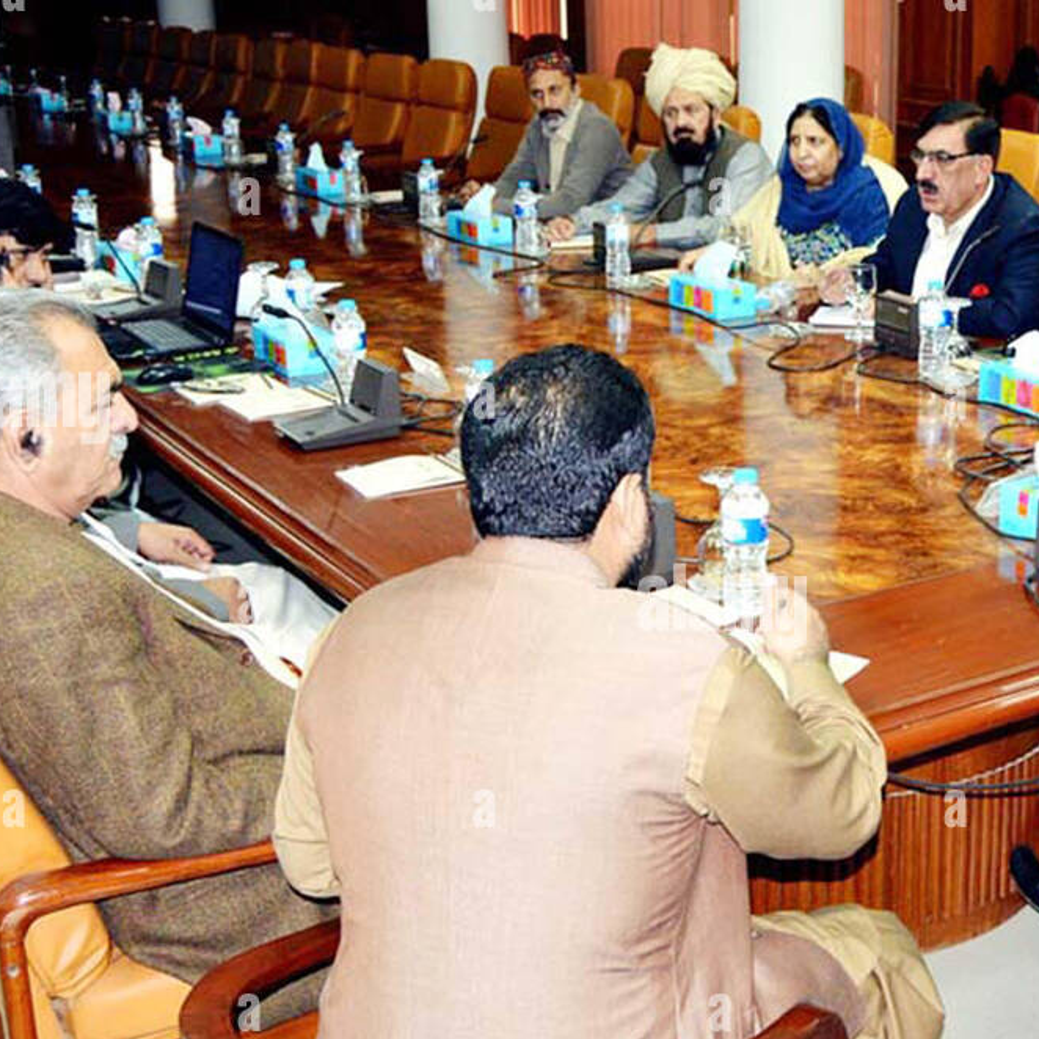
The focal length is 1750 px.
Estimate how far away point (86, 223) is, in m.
4.82
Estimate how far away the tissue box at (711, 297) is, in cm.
373.6
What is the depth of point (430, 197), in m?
5.13
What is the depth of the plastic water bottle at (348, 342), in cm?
315.6
